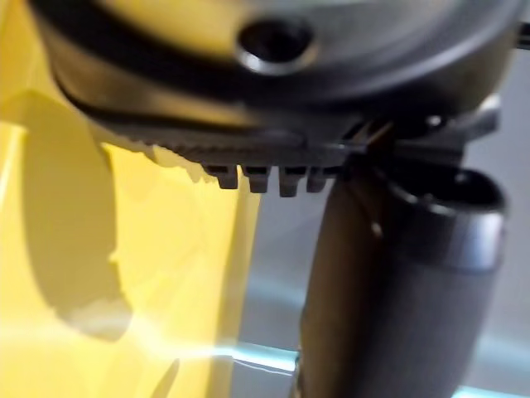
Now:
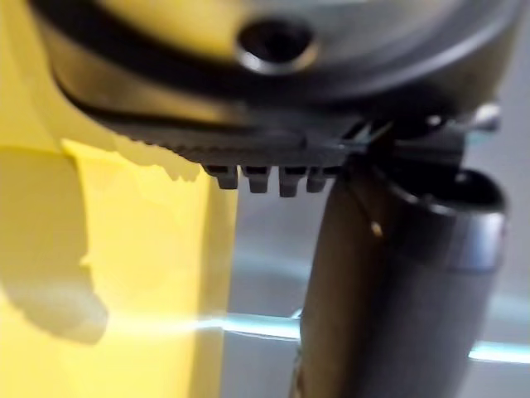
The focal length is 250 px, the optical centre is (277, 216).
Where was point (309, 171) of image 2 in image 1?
on the gripper
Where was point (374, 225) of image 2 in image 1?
on the gripper
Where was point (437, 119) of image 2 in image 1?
on the gripper
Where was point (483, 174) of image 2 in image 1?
on the gripper
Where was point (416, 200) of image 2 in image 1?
on the gripper
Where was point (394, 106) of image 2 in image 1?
on the gripper
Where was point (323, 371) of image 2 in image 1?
on the gripper
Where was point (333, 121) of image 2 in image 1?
on the gripper
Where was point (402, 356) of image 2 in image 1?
on the gripper
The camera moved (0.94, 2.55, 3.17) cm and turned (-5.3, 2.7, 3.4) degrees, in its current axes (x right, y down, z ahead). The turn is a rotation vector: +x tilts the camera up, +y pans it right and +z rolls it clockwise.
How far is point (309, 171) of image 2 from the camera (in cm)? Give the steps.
Match in image 1: it moves with the camera, so can't triangulate
Depth ≈ 9.6 cm
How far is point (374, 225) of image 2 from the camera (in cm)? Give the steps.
Match in image 1: it moves with the camera, so can't triangulate
Depth ≈ 4.8 cm
